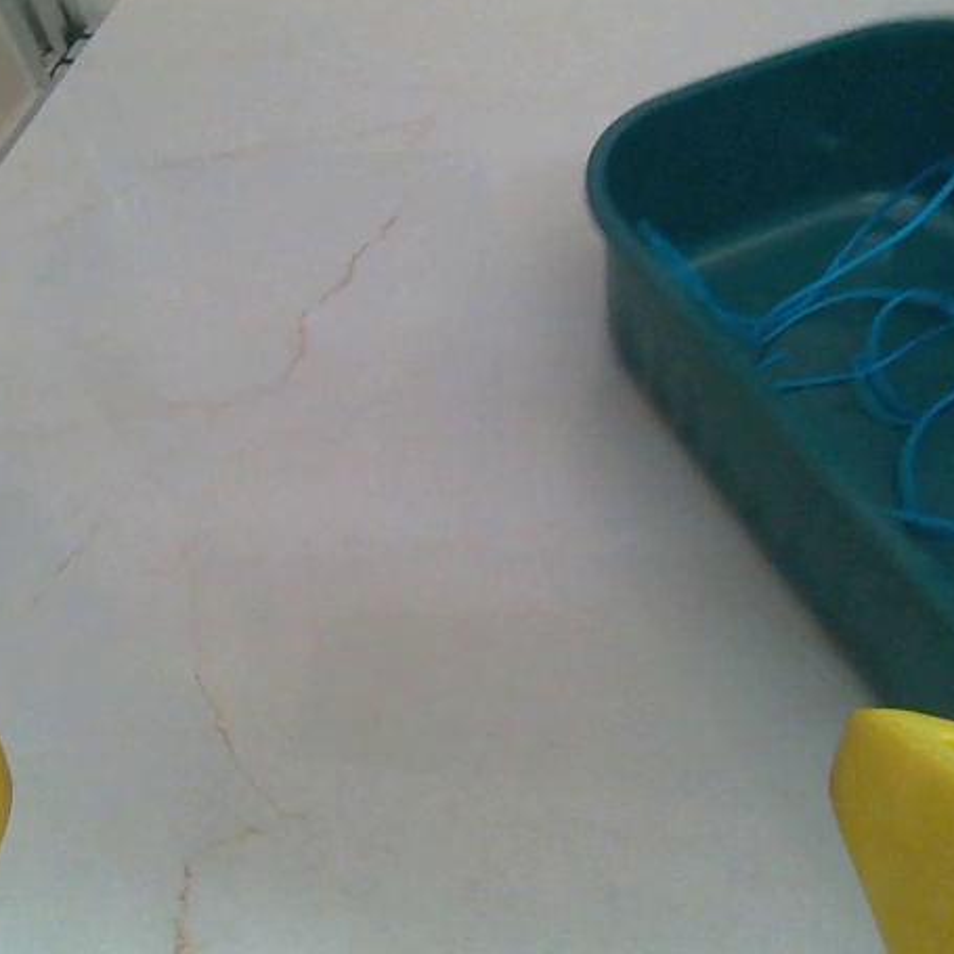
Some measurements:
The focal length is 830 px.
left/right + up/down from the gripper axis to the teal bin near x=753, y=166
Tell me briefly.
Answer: Move 115 millimetres right and 38 millimetres up.
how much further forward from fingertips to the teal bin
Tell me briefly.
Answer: Roughly 222 millimetres.
